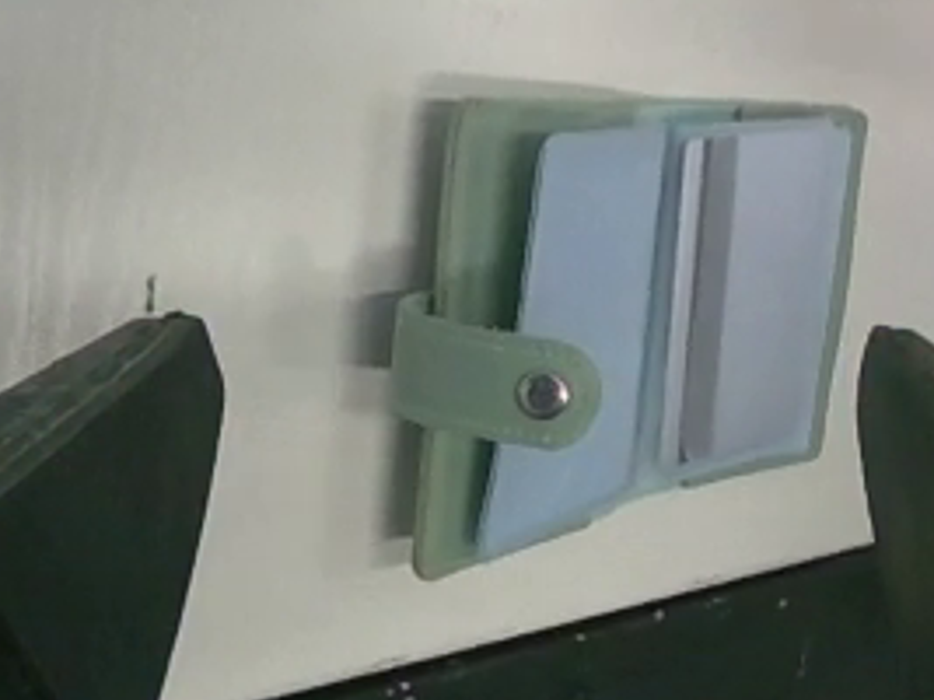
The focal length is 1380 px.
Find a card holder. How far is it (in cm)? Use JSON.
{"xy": [624, 327], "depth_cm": 32.4}
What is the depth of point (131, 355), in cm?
12.7
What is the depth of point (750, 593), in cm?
40.2
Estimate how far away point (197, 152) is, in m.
0.253
